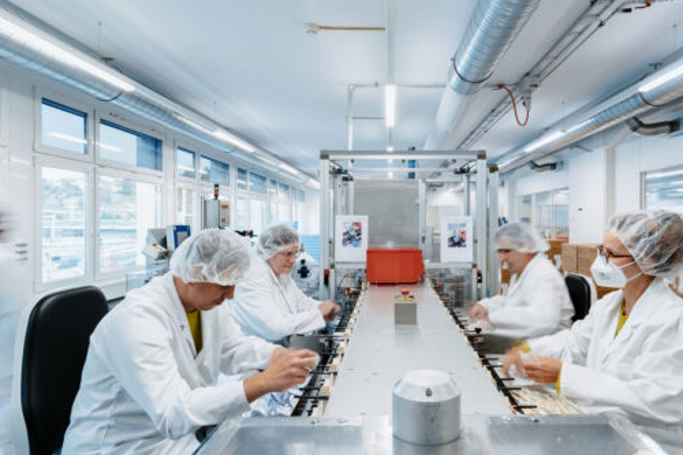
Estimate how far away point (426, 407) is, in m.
0.763
